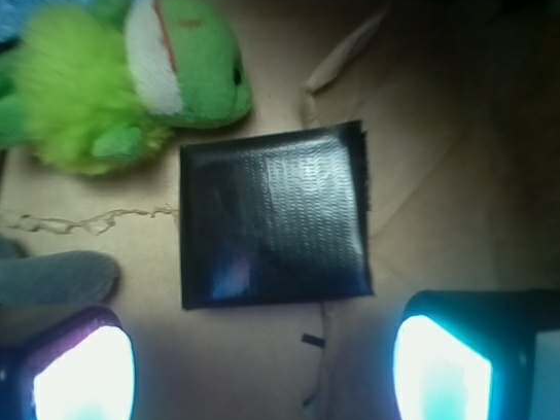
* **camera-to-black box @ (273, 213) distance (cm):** 8
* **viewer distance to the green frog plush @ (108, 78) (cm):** 8
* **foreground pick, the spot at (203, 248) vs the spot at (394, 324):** spot at (203, 248)
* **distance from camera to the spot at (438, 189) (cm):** 11
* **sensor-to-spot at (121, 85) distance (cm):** 8
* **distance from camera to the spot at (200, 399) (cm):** 10
